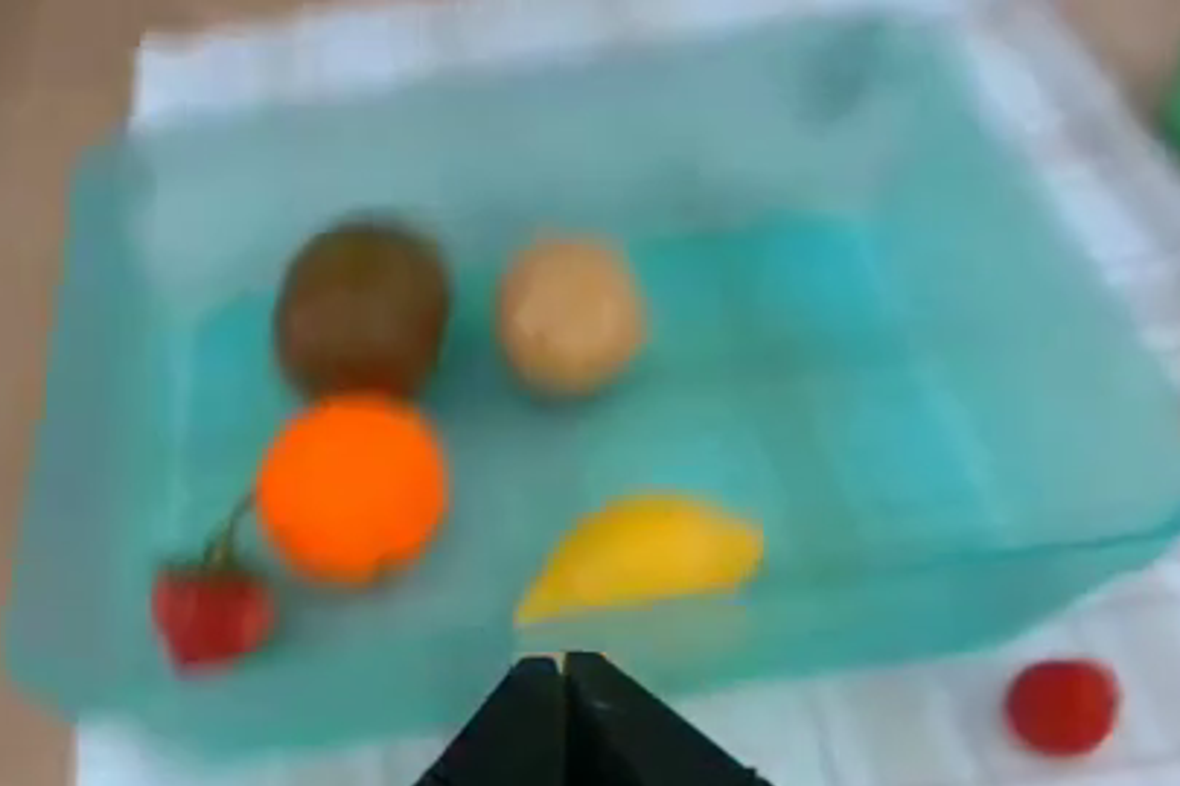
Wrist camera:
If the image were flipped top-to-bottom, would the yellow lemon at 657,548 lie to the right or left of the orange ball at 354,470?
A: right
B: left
A
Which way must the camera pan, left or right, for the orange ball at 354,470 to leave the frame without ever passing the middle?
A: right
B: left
A
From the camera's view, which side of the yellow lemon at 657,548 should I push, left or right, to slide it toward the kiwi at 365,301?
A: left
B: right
B
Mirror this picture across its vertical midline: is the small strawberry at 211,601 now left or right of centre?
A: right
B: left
A
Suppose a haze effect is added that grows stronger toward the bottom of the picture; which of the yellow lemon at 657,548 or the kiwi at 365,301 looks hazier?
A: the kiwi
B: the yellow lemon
B
